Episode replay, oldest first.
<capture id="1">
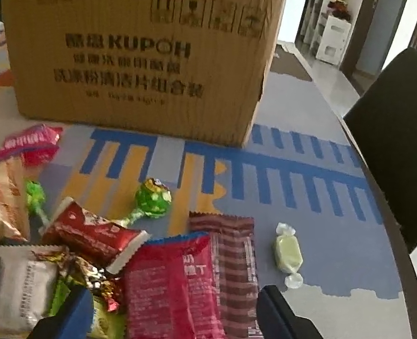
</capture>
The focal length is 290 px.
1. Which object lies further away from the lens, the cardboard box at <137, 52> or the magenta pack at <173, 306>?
The cardboard box.
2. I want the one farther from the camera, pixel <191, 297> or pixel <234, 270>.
Pixel <234, 270>.
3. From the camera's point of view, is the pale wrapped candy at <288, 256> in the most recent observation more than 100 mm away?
Yep.
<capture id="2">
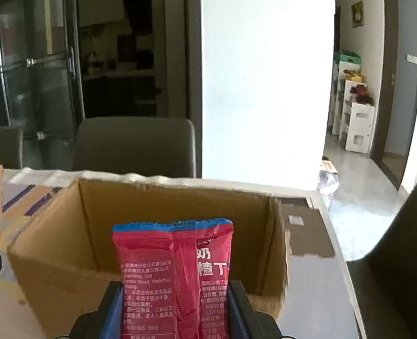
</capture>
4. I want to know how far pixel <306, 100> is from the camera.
About 1303 mm.
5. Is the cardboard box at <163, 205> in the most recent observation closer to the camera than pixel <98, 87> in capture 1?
Nope.
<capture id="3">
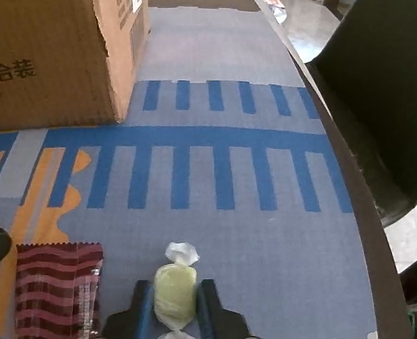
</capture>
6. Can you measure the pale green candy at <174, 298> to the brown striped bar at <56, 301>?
About 52 mm.
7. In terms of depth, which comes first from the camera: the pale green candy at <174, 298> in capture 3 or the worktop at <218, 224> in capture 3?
The pale green candy.
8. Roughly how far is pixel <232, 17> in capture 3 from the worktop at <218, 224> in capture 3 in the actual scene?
About 279 mm.
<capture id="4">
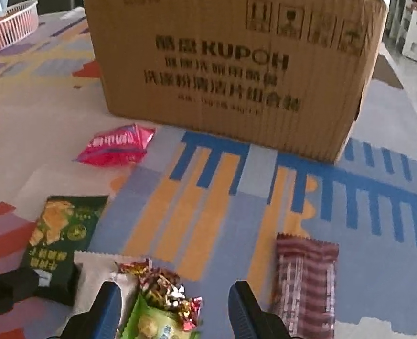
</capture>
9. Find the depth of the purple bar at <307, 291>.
About 163 mm.
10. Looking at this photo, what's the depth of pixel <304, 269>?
About 174 mm.
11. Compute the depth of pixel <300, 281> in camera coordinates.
About 167 mm.
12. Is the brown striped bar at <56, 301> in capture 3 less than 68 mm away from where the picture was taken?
Nope.
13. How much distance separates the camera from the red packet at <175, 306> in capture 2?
About 101 mm.
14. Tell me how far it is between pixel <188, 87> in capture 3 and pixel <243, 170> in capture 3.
About 86 mm.
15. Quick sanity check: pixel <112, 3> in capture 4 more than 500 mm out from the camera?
Nope.
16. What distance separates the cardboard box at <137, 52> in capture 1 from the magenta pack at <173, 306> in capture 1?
About 182 mm.
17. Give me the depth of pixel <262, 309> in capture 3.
About 120 mm.
